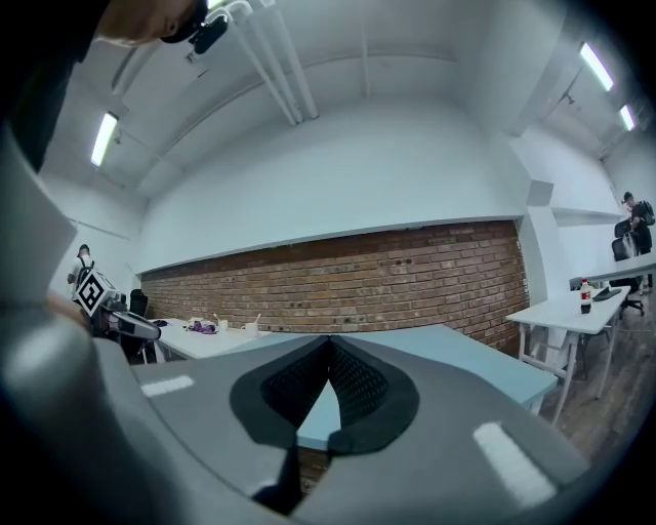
Question: Distance of point <399, 308> from the lens?
Answer: approx. 35.1 inches

Question: what depth is point <282, 175> at
Answer: approx. 45.7 inches

Question: What's the z-distance of point <398, 138> from the camera?
Answer: approx. 37.6 inches

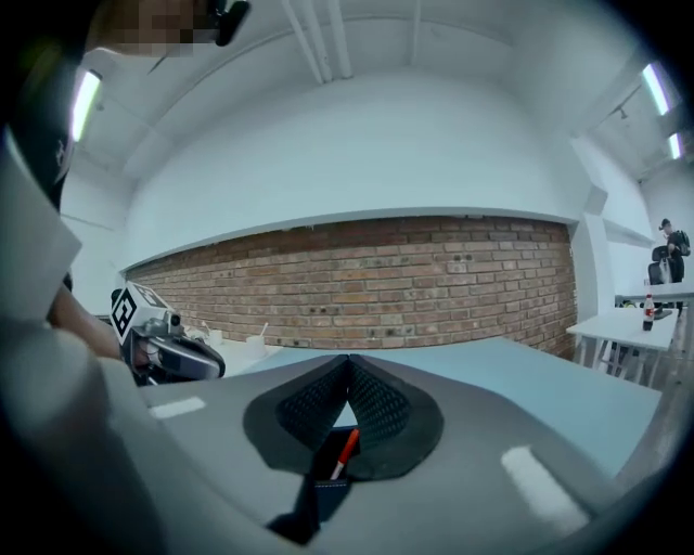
Question: Distance of point <491, 262> from the lens?
Answer: approx. 27.3 inches

Question: what depth is point <390, 249> at
Answer: approx. 31.4 inches

Question: What's the z-distance of point <324, 341> from the camera?
Answer: approx. 31.8 inches

